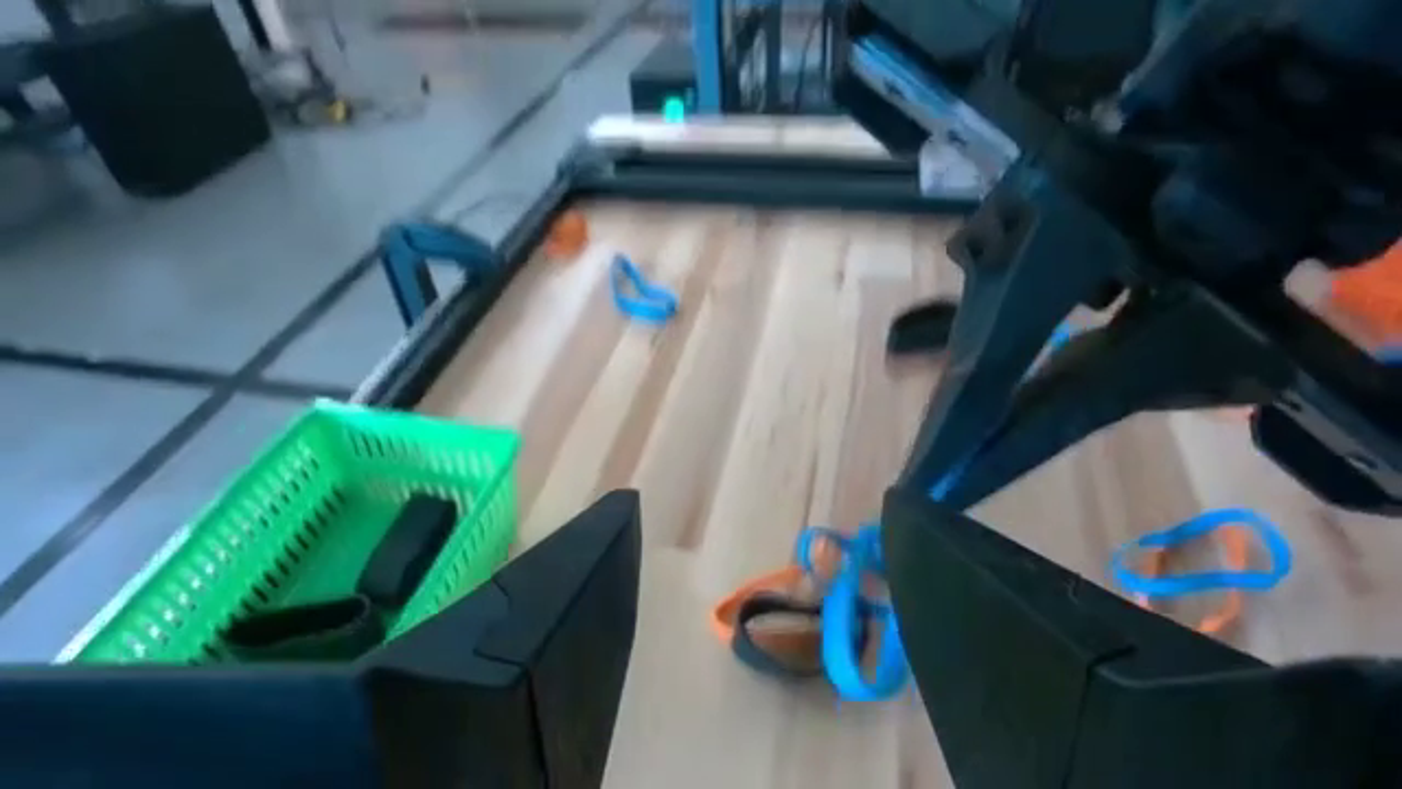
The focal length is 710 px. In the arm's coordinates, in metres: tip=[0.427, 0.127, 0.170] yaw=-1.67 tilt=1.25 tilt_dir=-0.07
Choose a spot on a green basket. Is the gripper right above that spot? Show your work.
Green basket: at (274, 549)
Going straight down, the gripper lands: below the image
Offset right in the image ≈ -0.212 m
Offset up in the image ≈ 0.128 m
Image right, in the arm's axes = (cos(yaw), sin(yaw)) = (cos(-1.67), sin(-1.67)) = (-0.099, -0.995)
Image up, in the arm's axes = (-sin(yaw), cos(yaw)) = (0.995, -0.099)
Move = offset right × image right + offset up × image up = -0.212 × (-0.099, -0.995) + 0.128 × (0.995, -0.099) = (0.148, 0.198) m
New position = tip + move = (0.427, 0.127) + (0.148, 0.198) = (0.575, 0.325) m
Length of the move = √(0.148² + 0.198²) = 0.247 m
Lined up (within 0.02 m)? 0.247 ≥ 0.02, so no
